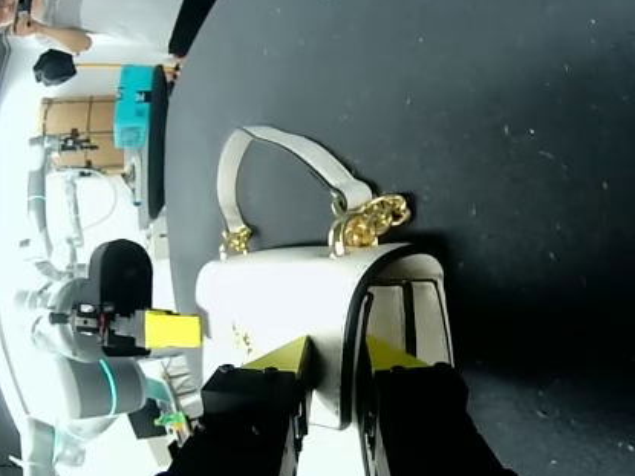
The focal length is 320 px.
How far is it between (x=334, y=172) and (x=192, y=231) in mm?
367

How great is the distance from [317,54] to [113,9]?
1.310m

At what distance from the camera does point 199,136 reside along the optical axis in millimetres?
400

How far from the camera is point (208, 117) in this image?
0.365 meters

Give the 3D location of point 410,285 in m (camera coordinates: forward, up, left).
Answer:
(0.112, -0.017, -0.033)

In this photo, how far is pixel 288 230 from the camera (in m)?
0.211

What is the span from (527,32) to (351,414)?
0.456 ft

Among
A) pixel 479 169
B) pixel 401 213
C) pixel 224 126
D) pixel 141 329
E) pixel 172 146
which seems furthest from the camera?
pixel 172 146

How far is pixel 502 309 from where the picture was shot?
3.71 inches

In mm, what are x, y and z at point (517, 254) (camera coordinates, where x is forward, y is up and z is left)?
(89, -6, -64)

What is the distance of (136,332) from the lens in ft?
0.650

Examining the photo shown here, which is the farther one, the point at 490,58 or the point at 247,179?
the point at 247,179

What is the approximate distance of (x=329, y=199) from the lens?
17.0 centimetres

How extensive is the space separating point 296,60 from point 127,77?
137.1 cm

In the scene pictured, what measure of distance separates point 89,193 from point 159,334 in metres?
2.443

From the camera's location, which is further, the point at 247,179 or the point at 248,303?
the point at 247,179

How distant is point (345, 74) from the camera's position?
0.494 ft

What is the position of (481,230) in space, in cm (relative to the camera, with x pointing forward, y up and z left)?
(10.0, 0.2, -5.5)

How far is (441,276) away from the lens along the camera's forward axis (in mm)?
110

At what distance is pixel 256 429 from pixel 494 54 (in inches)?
5.16

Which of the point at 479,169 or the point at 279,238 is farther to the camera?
the point at 279,238

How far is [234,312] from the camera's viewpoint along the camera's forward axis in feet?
0.559

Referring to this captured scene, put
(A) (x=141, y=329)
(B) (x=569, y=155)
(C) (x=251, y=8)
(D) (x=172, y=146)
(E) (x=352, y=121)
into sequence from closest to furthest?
1. (B) (x=569, y=155)
2. (E) (x=352, y=121)
3. (A) (x=141, y=329)
4. (C) (x=251, y=8)
5. (D) (x=172, y=146)
